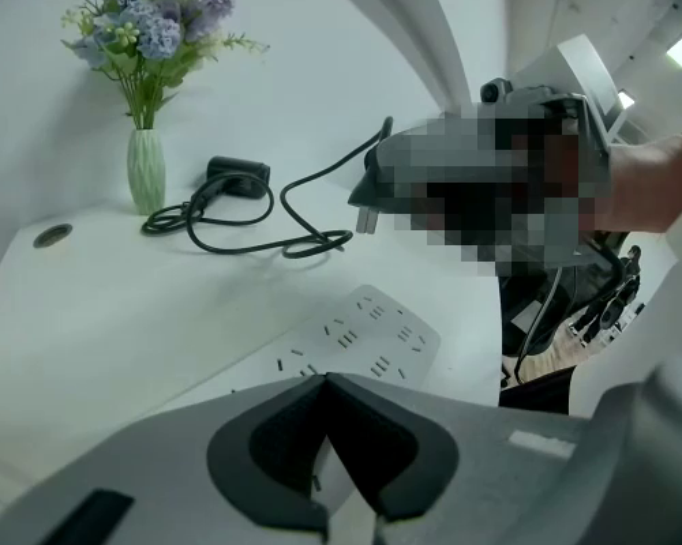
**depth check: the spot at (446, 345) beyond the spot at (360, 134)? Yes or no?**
No

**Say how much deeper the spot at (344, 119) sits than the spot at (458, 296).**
31 centimetres

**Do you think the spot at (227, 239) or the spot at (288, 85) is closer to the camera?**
The spot at (227, 239)

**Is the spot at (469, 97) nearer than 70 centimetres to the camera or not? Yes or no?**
No

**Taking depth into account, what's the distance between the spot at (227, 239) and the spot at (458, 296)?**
36 centimetres

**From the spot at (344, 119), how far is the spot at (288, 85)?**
27 centimetres

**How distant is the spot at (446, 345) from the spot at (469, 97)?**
172 centimetres

